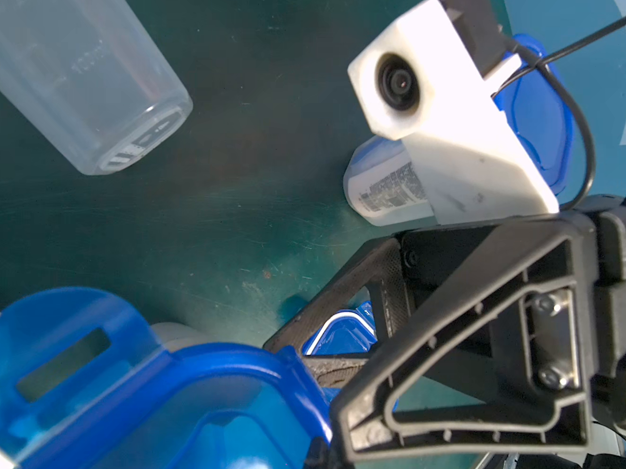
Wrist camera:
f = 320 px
Input: Let me know whether the spot at 410,446 is farther from the camera than 200 millimetres. Reply YES or NO.
Output: NO
Input: From the camera, how far is the spot at 578,323? No need to be exact. Answer in a sentence.
Output: Looking through the camera, the spot at 578,323 is about 81 millimetres away.
Input: Could you estimate how far the spot at 332,363 is from the camera? No need to be exact. Answer in a sentence.
Output: Relative to the camera, the spot at 332,363 sits at a depth of 127 millimetres.
Input: Distance of the spot at 4,125 from camera < 130 millimetres? Reply YES or NO.
Output: NO
Input: Checking: how far is the spot at 198,329 from the spot at 410,446? No need to be exact. Answer in a sentence.
Output: The 3D distance between the spot at 198,329 and the spot at 410,446 comes to 170 millimetres.
Input: Can you estimate how far the spot at 547,11 is from the spot at 332,363? No need to be exact. Answer in a sentence.
Output: In the real scene, the spot at 332,363 and the spot at 547,11 are separated by 536 millimetres, point to point.
